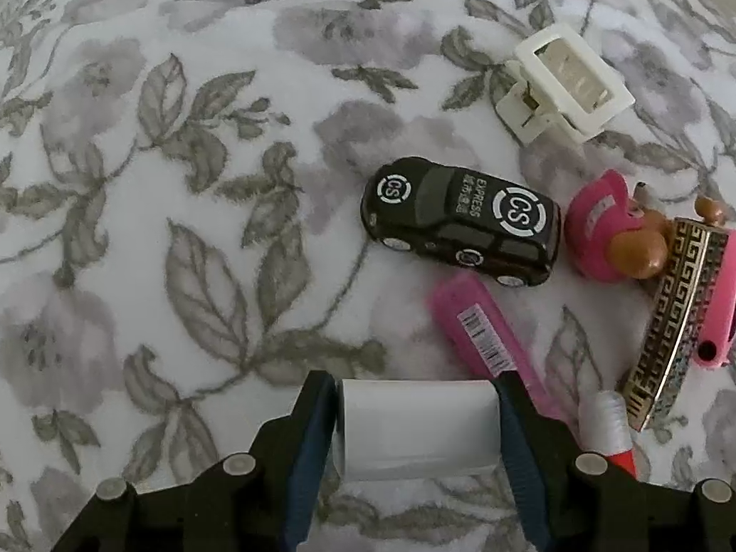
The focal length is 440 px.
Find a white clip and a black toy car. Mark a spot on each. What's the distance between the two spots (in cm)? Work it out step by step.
White clip: at (563, 88), depth ~ 16.6 cm
Black toy car: at (492, 226), depth ~ 13.9 cm
Offset across the image ~ 7.3 cm
Depth offset = 16.6 - 13.9 = 2.7 cm
Straight-line distance = sqrt(offset across the image**2 + depth offset**2) = sqrt(7.3**2 + 2.7**2) = 7.8 cm
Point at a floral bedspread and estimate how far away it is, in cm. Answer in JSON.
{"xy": [117, 139], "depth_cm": 15.6}
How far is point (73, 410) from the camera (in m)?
0.126
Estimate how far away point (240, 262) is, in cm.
15.1
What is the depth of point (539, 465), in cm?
7.8
